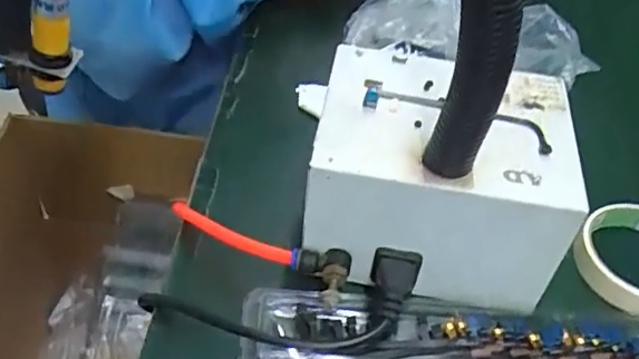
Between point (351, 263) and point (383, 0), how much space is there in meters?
0.31

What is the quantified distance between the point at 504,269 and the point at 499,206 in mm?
51

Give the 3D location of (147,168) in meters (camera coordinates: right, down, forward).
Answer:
(-0.221, -0.014, 0.804)

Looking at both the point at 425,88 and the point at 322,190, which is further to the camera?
the point at 425,88

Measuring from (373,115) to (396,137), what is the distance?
0.087 feet

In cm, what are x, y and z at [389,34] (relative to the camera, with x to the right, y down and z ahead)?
(7.0, -14.5, 62.4)

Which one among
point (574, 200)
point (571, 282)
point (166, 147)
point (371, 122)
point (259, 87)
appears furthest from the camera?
point (166, 147)

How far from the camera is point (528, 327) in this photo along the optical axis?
0.39 m

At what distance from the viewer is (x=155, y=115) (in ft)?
2.70

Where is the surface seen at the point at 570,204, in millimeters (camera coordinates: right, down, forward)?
(139, 14, 345)

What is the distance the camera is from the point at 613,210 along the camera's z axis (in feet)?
1.51

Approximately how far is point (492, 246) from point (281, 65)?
327mm

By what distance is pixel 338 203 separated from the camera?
0.37 metres

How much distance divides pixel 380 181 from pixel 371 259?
0.215 ft

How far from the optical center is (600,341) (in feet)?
1.28

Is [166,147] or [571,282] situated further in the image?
[166,147]

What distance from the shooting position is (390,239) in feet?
1.25

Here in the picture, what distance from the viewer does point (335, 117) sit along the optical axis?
1.263ft

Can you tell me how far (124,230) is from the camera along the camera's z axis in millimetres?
860

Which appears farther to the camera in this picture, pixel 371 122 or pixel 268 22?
pixel 268 22

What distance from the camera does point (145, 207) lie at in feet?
2.78

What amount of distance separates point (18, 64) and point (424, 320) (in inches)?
11.02

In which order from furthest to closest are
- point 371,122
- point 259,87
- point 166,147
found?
point 166,147, point 259,87, point 371,122
